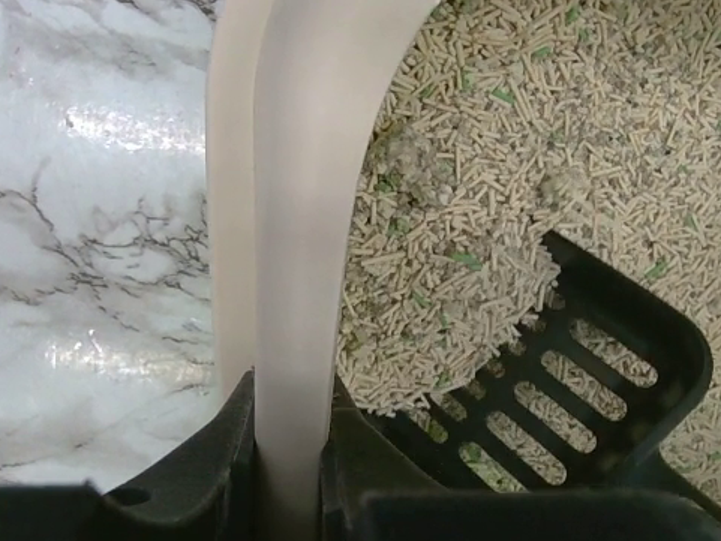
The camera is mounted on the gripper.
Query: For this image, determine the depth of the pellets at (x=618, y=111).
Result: 23.0 cm
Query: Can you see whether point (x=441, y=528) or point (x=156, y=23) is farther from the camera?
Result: Point (x=156, y=23)
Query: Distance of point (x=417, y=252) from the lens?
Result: 22.7 cm
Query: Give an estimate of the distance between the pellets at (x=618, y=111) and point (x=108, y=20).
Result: 19.4 cm
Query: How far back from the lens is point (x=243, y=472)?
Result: 8.3 cm
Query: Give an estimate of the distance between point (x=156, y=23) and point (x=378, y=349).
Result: 15.0 cm
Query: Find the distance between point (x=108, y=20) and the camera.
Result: 21.8 cm
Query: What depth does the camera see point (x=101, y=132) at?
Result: 22.2 cm
